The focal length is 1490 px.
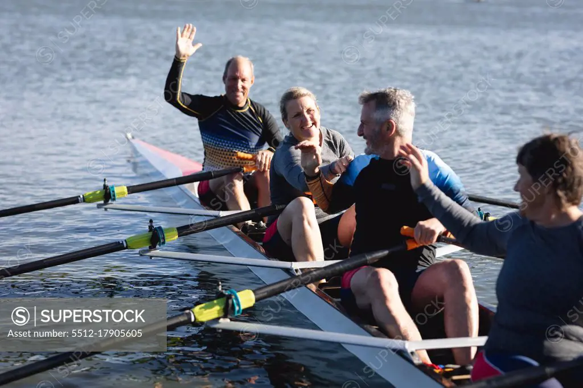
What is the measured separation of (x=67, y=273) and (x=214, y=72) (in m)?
31.5

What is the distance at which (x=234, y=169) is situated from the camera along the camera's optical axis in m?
15.4

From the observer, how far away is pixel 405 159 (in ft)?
28.5

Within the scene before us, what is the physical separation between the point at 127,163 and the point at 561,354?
64.9 feet

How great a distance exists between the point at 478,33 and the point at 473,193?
169 feet

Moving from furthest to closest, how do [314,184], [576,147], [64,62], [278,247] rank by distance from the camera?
[64,62]
[278,247]
[314,184]
[576,147]

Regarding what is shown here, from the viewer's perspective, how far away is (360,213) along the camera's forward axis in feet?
31.0

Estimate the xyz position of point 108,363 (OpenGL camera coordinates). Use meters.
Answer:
(-1.33, -1.23, -10.87)

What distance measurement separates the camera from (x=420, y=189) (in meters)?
7.78

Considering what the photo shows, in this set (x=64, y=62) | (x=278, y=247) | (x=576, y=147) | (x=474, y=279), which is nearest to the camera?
(x=576, y=147)

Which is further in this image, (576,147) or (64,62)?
(64,62)

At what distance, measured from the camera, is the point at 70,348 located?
11.4 m

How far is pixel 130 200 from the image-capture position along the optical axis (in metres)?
21.7

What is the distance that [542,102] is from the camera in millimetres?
36812

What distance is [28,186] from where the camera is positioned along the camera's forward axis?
73.1 ft

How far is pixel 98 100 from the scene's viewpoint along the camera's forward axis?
36469mm

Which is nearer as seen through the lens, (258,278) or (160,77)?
(258,278)

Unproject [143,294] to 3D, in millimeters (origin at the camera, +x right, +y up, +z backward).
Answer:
(-1390, -942, -13992)

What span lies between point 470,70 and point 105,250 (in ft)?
122

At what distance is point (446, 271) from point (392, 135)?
0.90 m

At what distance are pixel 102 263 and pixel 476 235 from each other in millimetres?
8928

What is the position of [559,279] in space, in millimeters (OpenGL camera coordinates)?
(1181, -375, -6582)

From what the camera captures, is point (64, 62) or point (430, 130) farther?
point (64, 62)
